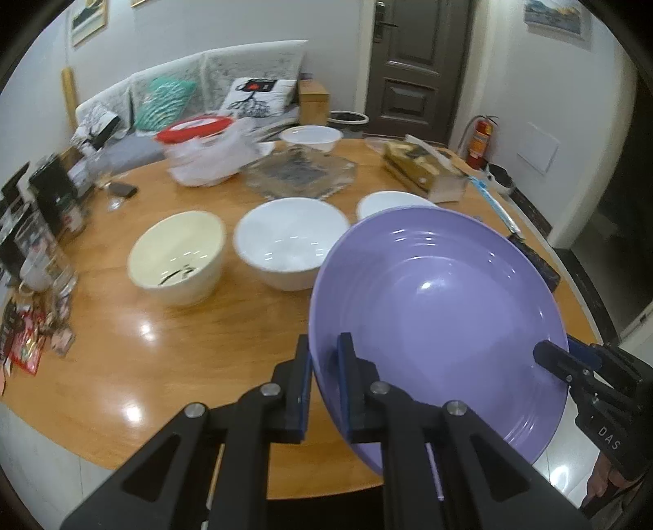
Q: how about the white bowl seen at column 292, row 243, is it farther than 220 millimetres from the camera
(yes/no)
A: yes
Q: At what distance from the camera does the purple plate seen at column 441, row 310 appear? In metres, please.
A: 0.168 metres
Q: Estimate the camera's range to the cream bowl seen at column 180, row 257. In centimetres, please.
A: 28.2 centimetres
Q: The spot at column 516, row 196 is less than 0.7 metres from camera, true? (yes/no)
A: no
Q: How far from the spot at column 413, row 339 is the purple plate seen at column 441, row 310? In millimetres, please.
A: 33 millimetres
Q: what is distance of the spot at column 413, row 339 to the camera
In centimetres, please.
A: 15.6 centimetres
